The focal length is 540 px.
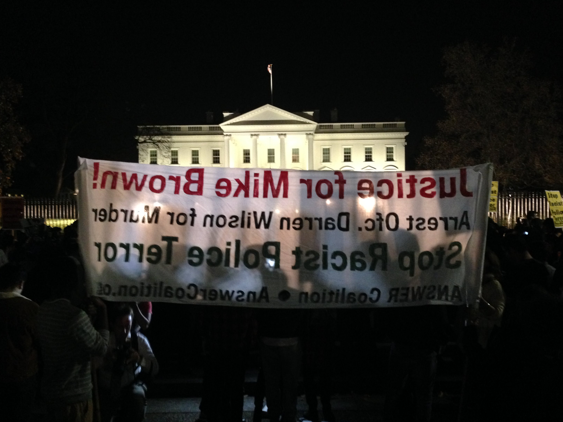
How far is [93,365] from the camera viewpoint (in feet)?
12.1

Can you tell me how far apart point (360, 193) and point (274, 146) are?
62144 mm

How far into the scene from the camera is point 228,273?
12.9 ft

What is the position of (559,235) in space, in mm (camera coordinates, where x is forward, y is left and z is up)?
(9675, -4960, -430)

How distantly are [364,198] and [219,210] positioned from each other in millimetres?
1081

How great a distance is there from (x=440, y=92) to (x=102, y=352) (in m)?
31.7

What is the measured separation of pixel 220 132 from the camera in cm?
6532

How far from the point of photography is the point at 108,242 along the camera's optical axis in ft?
12.9

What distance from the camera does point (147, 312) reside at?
15.5 feet

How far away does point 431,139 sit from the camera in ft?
107

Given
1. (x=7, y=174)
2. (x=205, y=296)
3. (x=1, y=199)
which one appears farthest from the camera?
(x=7, y=174)

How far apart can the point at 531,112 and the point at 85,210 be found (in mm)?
31942

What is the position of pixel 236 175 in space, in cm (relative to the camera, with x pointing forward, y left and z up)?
(406, 34, 27)

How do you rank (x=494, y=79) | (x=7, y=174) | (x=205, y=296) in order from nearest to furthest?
(x=205, y=296), (x=7, y=174), (x=494, y=79)

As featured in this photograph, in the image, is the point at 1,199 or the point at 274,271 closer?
the point at 274,271

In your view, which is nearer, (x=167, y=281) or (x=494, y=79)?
(x=167, y=281)

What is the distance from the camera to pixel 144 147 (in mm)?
42043

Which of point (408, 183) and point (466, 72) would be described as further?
point (466, 72)

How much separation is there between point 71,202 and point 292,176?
1032 inches

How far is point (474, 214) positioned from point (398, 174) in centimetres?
62

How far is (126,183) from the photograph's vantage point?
4.03 metres

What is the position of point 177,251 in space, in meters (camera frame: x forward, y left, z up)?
(3.96, 0.76, -0.30)

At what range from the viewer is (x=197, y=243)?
3.97 meters
